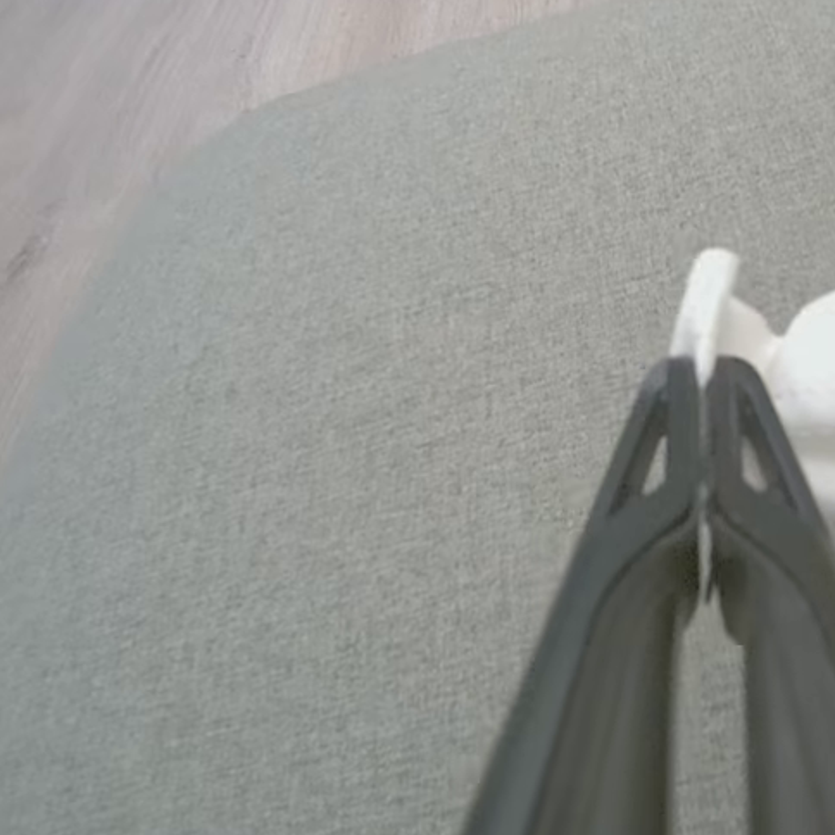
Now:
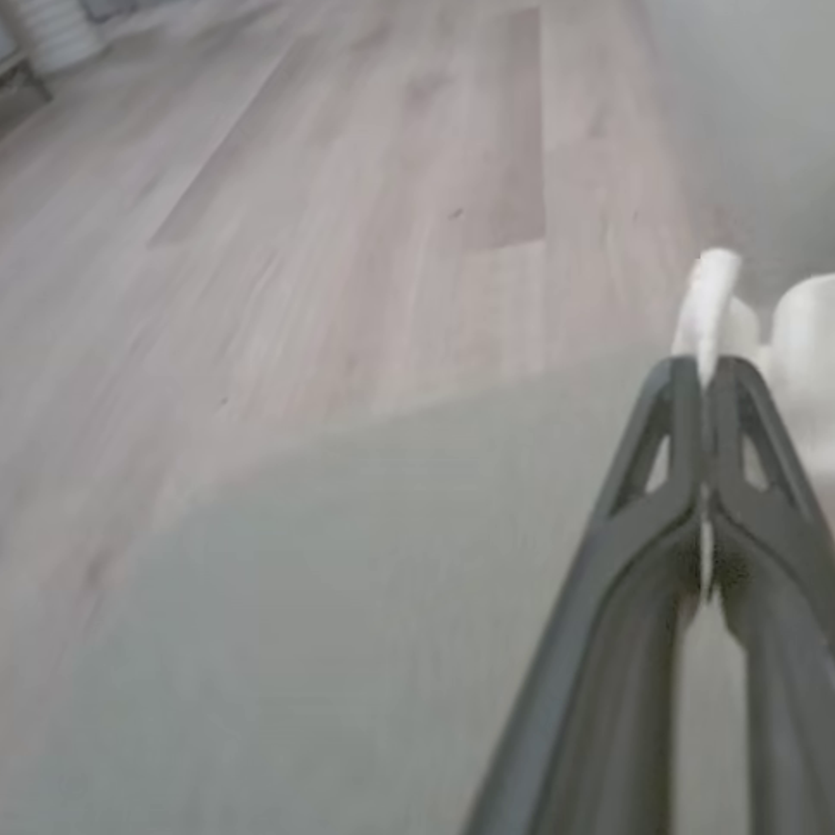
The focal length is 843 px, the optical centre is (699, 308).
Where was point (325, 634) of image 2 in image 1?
[326, 236]
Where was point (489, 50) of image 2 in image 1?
out of view
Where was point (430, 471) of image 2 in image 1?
[439, 89]
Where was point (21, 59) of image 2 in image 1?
out of view
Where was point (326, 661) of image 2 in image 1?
[328, 260]
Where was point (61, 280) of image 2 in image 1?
out of view
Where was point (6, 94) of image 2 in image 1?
out of view
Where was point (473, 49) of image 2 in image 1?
out of view
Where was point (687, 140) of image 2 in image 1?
out of view
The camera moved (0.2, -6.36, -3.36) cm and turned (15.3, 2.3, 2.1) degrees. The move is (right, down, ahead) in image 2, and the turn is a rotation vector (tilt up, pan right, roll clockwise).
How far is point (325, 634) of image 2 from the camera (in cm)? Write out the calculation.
Same point in image 1: (326, 236)
Lens distortion: small
Without the rotation = (326, 236) rotated by (-15.3, -2.3, -2.1) degrees = (280, 479)
Disparity in y = 479 - 634 = -155 px
Pixels from centre = 479 - 308 = 171 px
Depth = (focal length * move down - pixels from centre * move ahead) / disparity = (843 * (-6.36) - 171 * (-3.36)) / (-155) = (-5361.48 - (-574.56)) / (-155) = -4786.92 / (-155) = 30.9 cm
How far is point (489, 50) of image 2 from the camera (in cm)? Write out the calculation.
Same point in image 1: out of view, so can't triangulate
Depth: about 201.5 cm
